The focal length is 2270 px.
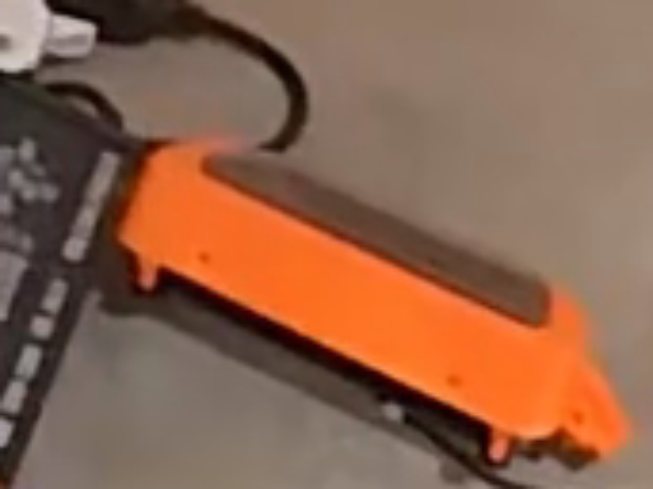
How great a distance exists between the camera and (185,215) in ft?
3.50

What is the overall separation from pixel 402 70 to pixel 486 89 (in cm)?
4.6

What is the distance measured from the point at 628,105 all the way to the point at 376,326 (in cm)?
20.8

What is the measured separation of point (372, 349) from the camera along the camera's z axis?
102.1 centimetres

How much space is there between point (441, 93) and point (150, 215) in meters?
0.18

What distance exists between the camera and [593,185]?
1139 mm

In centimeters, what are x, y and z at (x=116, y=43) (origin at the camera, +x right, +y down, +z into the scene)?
(-10.9, -10.4, 119.0)

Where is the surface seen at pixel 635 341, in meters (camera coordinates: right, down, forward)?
(0.152, 0.048, 1.112)

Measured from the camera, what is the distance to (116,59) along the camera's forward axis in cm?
118.6

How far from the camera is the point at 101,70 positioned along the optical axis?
118.1cm

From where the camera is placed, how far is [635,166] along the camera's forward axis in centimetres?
113.8

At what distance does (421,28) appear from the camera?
3.888 feet

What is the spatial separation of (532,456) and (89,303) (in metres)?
0.23

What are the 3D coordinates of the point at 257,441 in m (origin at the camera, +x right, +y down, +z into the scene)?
(-0.032, 0.093, 1.095)

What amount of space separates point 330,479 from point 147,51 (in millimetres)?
254

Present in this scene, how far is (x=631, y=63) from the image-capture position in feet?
3.79

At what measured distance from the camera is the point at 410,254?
105.9 centimetres
